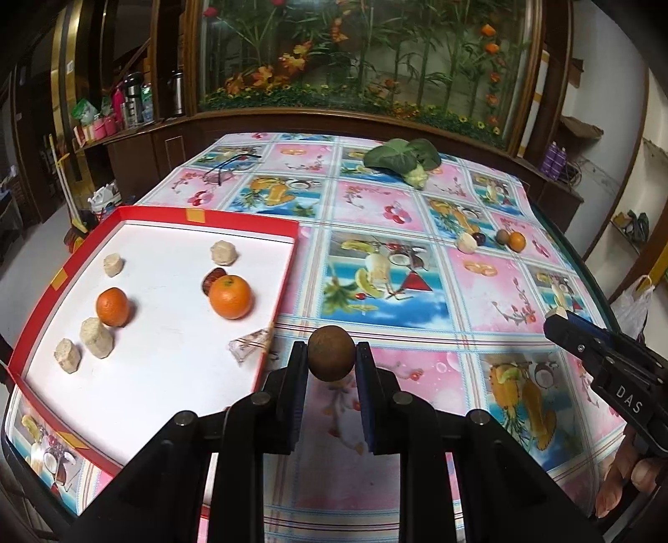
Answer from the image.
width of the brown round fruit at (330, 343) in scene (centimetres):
2.2
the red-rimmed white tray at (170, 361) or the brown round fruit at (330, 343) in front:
brown round fruit
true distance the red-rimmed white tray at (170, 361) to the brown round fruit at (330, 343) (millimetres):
128
